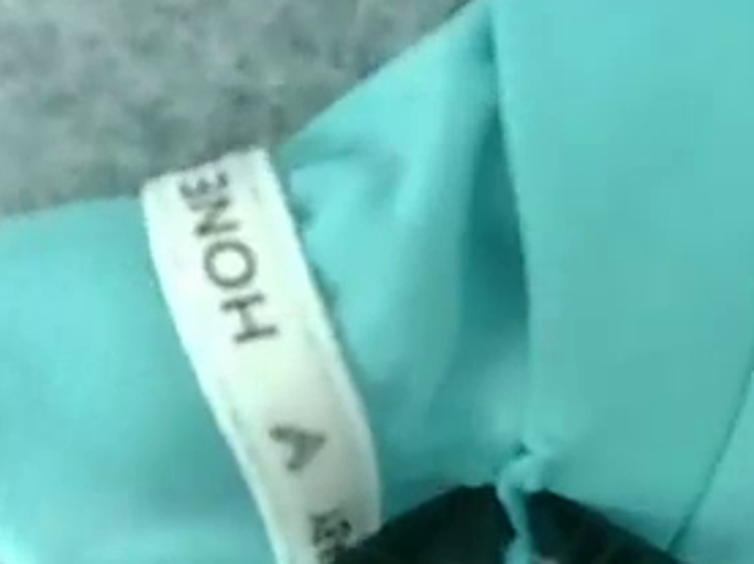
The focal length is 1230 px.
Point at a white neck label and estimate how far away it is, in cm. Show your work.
Position in the image: (268, 361)
Edges: (195, 166), (337, 552)
Apparent size = sqrt((337 - 195)**2 + (552 - 166)**2) = 411 px
Physical size ~ 3.6 cm
Distance from the camera = focal length * physical size / apparent size = 1230 * 3.6 / 411 = 10.8 cm
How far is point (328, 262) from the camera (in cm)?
9.7
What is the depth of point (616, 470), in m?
0.111
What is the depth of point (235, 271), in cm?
9.5
